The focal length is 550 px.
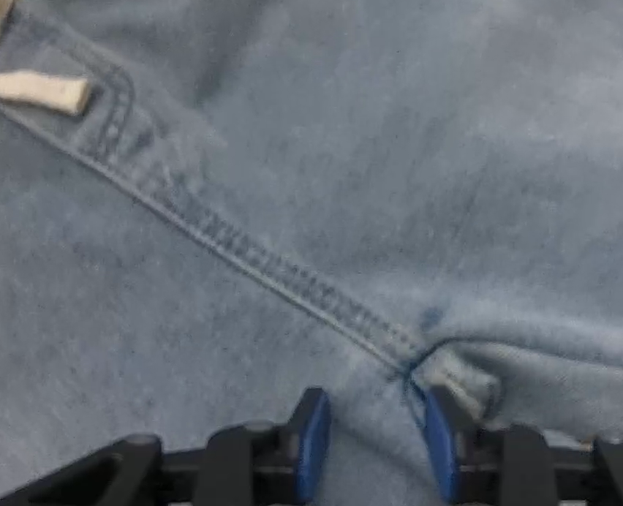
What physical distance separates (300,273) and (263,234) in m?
0.018

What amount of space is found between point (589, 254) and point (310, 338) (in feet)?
0.329

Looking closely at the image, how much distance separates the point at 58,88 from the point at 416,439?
178 mm

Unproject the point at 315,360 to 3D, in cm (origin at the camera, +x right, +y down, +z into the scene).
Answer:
(0.1, 3.2, 15.8)

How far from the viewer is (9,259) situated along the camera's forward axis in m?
0.178

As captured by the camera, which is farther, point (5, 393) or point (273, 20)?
point (273, 20)

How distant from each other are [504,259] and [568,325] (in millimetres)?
30

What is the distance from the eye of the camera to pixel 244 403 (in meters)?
0.155

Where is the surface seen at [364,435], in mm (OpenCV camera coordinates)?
(14, 52, 148)

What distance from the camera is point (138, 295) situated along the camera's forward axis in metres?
0.169

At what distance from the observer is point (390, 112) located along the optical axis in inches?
7.44

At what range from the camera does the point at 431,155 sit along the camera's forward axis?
0.182 meters

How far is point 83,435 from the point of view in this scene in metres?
0.156

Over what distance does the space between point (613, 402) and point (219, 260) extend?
0.134 meters

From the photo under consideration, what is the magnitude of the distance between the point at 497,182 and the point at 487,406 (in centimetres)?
7.7

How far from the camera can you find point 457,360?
0.156 m

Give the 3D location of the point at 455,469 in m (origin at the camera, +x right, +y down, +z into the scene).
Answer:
(0.025, 0.039, 0.089)

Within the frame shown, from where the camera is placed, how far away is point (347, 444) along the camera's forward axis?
14.9cm

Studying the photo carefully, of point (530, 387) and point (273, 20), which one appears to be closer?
point (530, 387)

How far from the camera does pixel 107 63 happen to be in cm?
19.7

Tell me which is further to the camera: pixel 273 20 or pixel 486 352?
pixel 273 20
